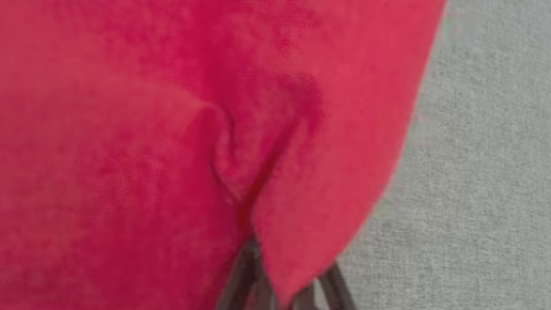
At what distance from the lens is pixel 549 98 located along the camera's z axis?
255 mm

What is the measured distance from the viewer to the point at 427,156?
196 mm

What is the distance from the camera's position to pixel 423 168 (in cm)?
19.4

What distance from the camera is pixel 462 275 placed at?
7.49 inches

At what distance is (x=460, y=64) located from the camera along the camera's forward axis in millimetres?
222
